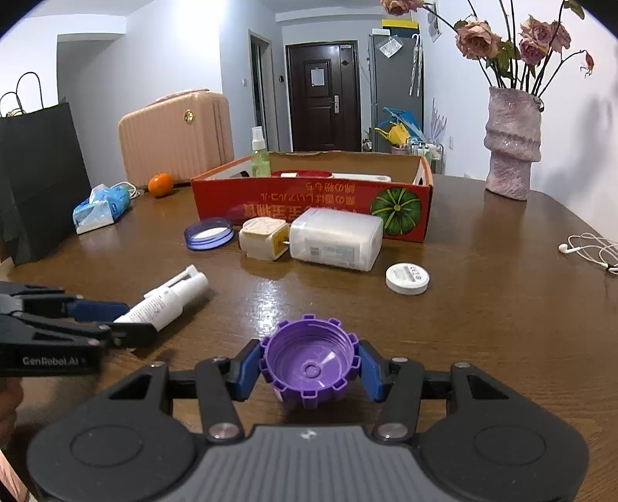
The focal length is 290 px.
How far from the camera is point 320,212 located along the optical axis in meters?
0.30

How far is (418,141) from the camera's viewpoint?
2018 millimetres

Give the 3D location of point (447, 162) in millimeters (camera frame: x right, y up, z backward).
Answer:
(945, 809, -1709)

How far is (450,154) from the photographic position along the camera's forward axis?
1623 millimetres

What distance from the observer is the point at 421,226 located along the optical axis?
0.31 metres

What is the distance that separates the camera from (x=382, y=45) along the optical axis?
2.12 meters

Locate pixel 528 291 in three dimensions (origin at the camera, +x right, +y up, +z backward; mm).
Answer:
(220, -13, -229)

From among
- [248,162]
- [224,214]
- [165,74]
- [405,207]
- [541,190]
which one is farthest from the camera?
[165,74]

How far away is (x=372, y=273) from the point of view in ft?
0.90

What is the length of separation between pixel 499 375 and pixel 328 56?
4.98 metres

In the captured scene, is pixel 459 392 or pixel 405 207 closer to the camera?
pixel 459 392

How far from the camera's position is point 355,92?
3.85 meters

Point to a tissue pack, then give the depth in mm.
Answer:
(102, 206), 452 mm

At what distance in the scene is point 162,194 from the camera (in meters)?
0.59

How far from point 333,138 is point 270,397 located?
484.1 centimetres

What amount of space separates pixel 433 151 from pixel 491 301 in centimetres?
193.9

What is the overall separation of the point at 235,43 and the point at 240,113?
0.88 m

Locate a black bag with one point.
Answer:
[39,181]

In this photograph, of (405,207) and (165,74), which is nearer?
(405,207)

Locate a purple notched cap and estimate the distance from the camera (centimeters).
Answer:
(309, 363), 13.8 centimeters

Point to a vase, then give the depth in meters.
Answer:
(512, 151), 0.423 meters
